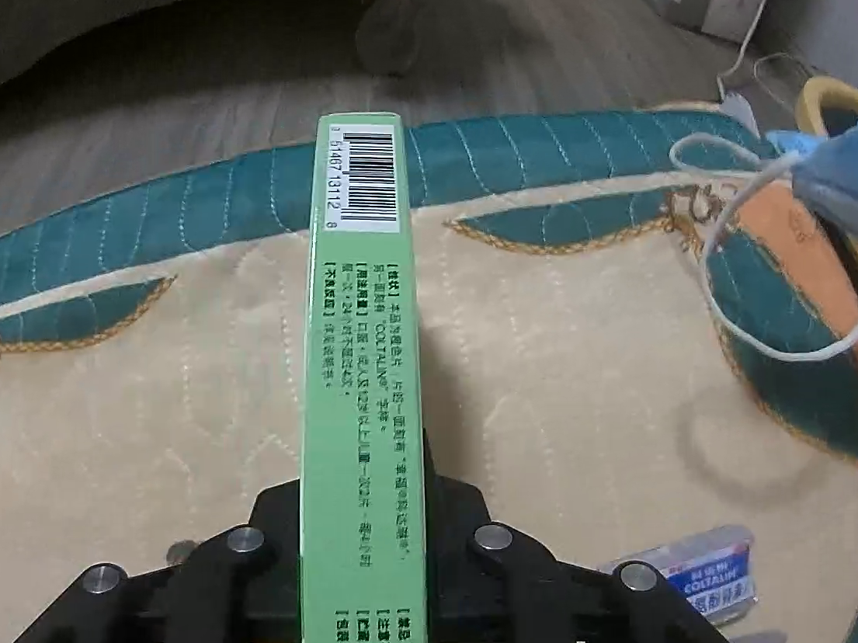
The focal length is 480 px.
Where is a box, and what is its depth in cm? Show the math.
Location: (359, 438)
Edge pixels: (301, 459), (424, 455)
Span in pixels = sqrt((424 - 301)^2 + (459 - 455)^2) = 123 px
True span ≈ 1.8 cm
Distance from the camera = focal length * true span / span in pixels = 480 * 1.8 / 123 = 7.0 cm
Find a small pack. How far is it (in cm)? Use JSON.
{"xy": [710, 567], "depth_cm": 10.5}
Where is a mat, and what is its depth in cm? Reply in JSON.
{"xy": [564, 377], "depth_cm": 14.4}
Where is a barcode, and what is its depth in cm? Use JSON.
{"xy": [369, 177], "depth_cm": 8.9}
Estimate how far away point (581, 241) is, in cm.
16.0
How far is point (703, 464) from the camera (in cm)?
12.6
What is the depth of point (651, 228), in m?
0.159
